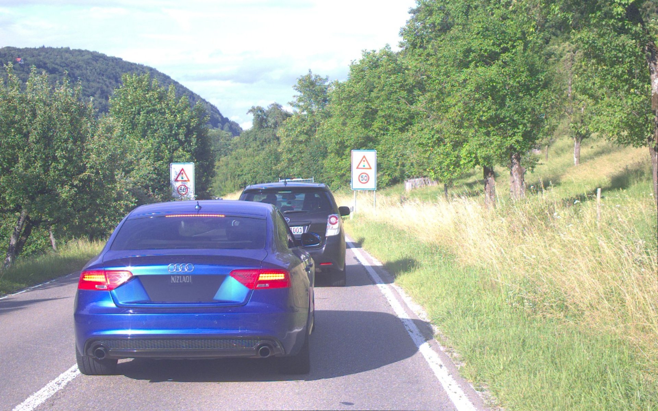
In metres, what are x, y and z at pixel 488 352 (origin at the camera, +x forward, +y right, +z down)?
(9.98, 1.37, 1.28)

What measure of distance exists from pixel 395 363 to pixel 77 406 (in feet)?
10.1

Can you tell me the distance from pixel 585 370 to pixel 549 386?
332 mm

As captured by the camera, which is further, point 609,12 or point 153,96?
point 153,96

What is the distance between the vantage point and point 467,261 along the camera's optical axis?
63.8 ft

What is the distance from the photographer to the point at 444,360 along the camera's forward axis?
406 inches

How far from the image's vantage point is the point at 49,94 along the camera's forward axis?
3687 cm

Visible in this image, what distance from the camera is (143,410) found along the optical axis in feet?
26.5

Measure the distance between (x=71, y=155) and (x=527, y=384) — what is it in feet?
98.0

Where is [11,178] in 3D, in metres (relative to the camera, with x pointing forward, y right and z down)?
(35.69, -9.60, -0.70)

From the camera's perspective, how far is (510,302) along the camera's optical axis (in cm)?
1298

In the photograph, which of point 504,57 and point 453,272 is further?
point 504,57

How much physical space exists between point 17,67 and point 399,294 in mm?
24181

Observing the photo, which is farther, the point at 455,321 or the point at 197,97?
the point at 197,97

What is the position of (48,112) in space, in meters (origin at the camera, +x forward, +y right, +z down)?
(36.04, -8.53, -2.70)

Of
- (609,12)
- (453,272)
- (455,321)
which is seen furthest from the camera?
(609,12)

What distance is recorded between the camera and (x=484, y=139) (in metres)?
32.0

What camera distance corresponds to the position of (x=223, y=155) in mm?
69599

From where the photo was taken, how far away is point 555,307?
11.6 meters

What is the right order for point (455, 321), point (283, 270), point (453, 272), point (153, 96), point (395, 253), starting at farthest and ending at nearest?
point (153, 96)
point (395, 253)
point (453, 272)
point (455, 321)
point (283, 270)

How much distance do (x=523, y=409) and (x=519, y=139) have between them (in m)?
24.8

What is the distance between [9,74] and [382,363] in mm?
29769

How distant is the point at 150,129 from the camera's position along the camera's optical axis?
66551 mm
